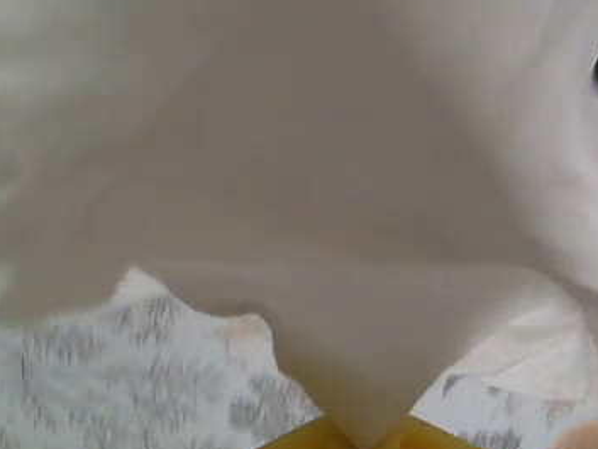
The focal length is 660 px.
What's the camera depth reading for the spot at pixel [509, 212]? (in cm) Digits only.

24.8

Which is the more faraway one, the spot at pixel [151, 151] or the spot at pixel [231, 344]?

spot at pixel [231, 344]

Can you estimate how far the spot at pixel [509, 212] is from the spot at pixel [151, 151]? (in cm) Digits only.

13.4

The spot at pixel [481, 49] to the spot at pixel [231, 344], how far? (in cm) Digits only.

15.0

